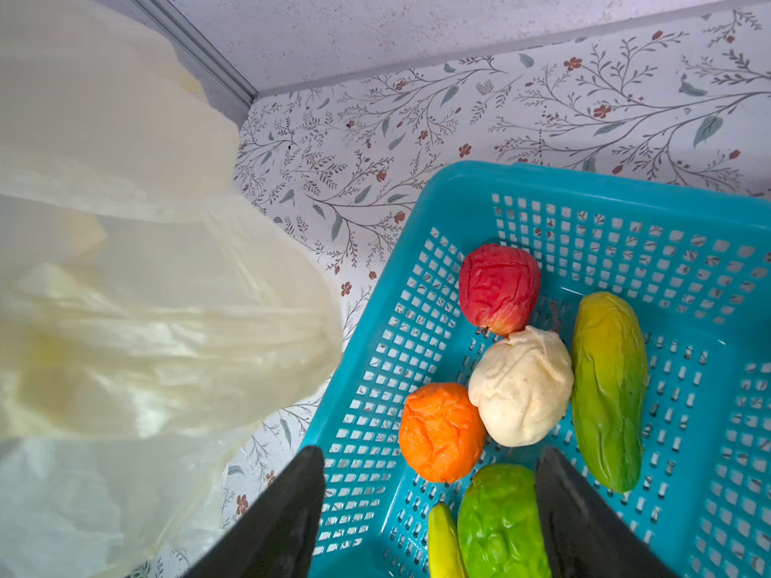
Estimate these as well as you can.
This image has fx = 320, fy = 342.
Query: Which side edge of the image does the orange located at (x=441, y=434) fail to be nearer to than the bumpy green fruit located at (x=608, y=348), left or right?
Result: right
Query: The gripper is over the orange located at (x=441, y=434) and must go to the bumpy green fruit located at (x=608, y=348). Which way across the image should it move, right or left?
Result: right
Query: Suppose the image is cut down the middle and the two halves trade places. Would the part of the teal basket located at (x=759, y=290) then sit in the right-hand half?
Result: no
